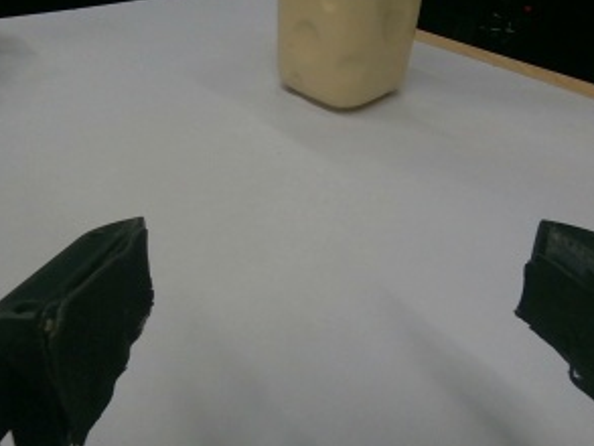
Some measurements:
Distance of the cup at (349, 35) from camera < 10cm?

no

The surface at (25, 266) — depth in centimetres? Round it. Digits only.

20

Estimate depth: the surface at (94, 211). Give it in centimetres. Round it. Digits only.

23

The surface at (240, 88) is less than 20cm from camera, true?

no

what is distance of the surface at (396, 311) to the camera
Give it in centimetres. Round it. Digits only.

19

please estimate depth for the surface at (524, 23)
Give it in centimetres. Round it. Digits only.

168

